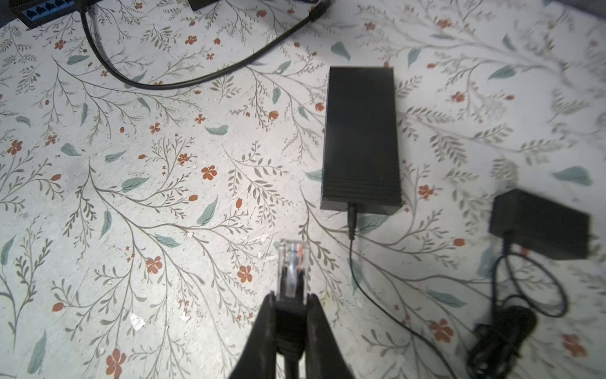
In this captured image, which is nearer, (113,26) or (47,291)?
(47,291)

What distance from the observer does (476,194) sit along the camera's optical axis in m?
0.196

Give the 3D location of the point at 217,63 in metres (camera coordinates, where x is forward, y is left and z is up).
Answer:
(0.279, 0.097, 0.149)

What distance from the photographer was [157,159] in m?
0.238

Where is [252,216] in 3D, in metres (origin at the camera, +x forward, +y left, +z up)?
(0.207, 0.039, -0.029)

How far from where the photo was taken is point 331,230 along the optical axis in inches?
7.75

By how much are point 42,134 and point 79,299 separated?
20.9cm

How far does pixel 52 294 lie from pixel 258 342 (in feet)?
0.843

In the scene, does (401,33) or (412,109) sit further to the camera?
(401,33)

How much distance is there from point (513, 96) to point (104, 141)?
46.2cm

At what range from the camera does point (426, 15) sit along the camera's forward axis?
27.4 centimetres

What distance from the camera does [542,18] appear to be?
25.6cm

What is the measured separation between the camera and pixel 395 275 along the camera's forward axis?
0.180m

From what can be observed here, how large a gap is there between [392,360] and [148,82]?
0.383 meters

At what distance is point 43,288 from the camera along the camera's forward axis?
20.2cm

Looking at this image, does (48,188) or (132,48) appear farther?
(132,48)

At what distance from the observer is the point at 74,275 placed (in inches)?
7.99

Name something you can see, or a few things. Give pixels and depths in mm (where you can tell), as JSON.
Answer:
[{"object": "clear plug", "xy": [293, 268]}, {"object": "black power adapter", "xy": [540, 226], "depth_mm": 160}]
